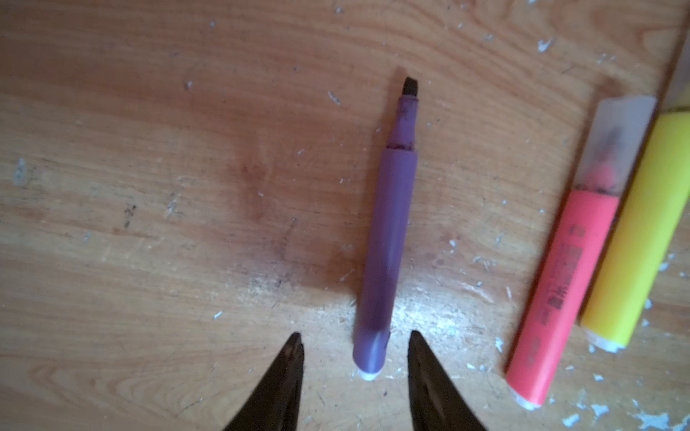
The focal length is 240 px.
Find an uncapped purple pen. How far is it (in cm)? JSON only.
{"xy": [388, 239], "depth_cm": 10.0}
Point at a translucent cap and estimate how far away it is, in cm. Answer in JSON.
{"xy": [615, 142], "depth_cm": 9.6}
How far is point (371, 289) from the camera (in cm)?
10.6
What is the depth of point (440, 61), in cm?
10.1
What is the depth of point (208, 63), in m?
0.101
